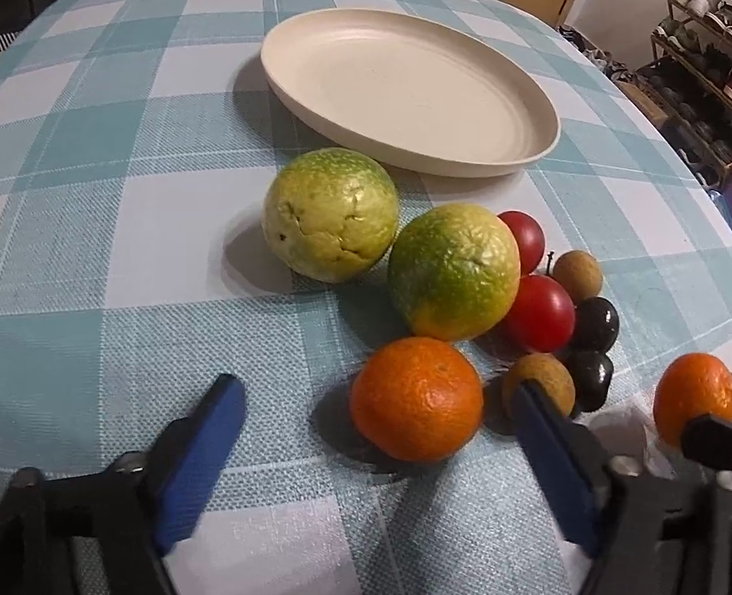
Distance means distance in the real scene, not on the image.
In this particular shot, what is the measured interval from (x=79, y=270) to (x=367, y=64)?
0.238 meters

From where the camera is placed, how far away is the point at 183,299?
0.149 meters

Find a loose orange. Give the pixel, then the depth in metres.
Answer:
(417,399), 0.113 metres

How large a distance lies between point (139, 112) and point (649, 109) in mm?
1796

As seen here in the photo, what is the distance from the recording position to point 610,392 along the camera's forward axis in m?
0.167

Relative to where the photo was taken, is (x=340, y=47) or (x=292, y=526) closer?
(x=292, y=526)

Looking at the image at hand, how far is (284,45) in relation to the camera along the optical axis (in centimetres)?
23.6

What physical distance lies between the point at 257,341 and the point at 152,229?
0.243 feet

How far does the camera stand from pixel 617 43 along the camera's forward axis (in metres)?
1.724

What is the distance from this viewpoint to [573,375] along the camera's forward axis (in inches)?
5.84

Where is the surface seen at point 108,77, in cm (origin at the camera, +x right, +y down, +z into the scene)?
(-18.8, -15.4, 21.6)

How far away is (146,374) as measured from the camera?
0.430ft

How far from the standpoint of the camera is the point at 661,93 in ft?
4.111

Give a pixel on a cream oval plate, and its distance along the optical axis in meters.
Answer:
[546,136], 0.237 meters

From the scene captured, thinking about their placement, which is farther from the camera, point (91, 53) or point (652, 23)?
point (652, 23)

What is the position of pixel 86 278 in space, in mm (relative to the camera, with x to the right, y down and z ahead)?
(-120, -6, 143)

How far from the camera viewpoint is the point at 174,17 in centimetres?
27.9

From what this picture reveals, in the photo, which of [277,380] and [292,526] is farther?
[277,380]

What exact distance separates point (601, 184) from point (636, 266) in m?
0.078
